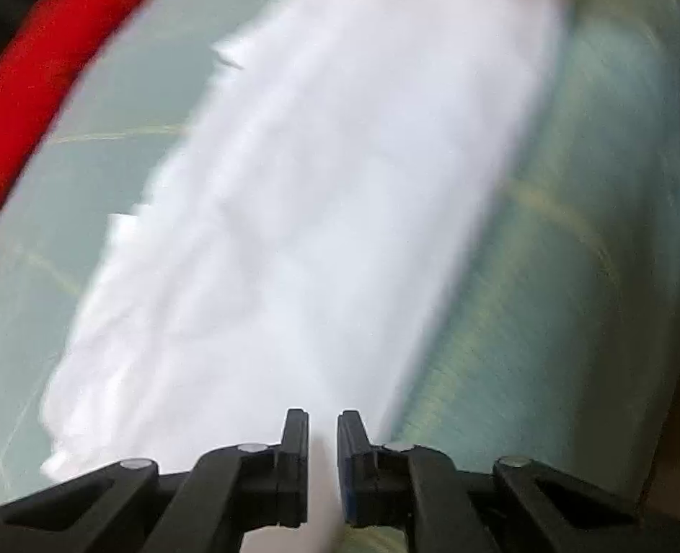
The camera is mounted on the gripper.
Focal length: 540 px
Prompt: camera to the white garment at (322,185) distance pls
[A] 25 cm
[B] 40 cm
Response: A

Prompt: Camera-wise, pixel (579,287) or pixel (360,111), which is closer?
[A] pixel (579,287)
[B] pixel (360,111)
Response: A

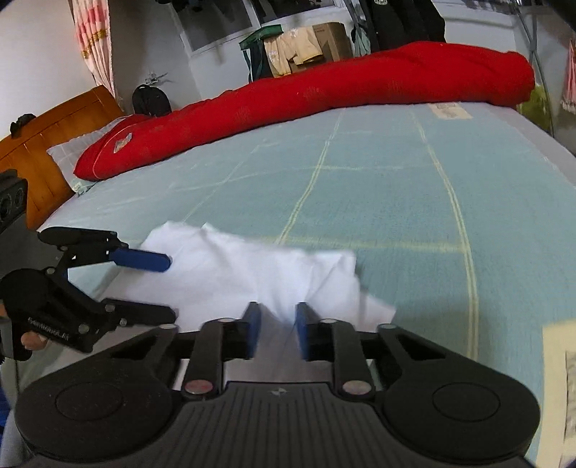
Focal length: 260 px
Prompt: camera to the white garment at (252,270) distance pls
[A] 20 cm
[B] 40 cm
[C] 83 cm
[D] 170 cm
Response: A

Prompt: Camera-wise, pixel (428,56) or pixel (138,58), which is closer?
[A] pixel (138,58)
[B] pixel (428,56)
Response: B

